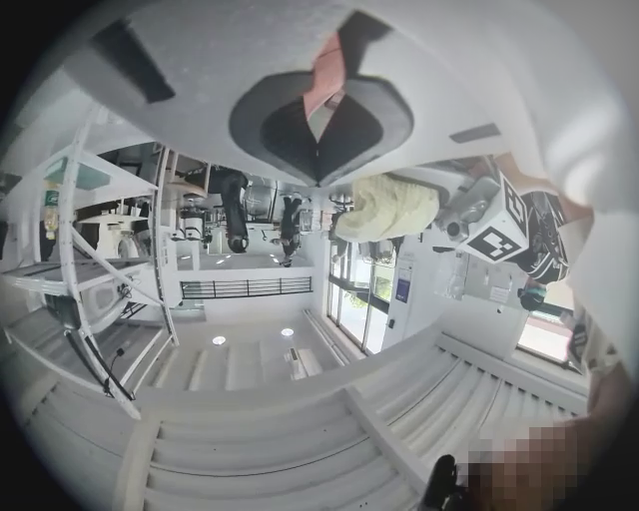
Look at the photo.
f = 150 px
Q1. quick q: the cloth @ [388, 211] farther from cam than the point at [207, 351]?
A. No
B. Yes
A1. A.

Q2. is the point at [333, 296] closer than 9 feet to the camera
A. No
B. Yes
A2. A.

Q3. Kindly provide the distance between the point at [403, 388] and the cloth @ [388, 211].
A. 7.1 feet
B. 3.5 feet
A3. A.

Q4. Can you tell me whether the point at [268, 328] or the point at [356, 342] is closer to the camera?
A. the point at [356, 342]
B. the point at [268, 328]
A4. A.

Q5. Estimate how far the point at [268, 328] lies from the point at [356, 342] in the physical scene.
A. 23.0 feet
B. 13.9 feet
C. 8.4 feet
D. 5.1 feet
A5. B.

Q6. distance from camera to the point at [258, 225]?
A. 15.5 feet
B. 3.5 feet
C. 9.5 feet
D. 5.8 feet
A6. C.

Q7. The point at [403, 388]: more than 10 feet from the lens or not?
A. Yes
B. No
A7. B.

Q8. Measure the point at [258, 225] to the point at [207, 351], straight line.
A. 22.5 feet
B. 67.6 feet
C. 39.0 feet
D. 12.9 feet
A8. A.

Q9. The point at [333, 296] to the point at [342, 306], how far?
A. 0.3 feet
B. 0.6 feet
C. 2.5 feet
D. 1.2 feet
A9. C.

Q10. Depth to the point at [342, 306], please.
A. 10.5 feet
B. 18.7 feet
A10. B.

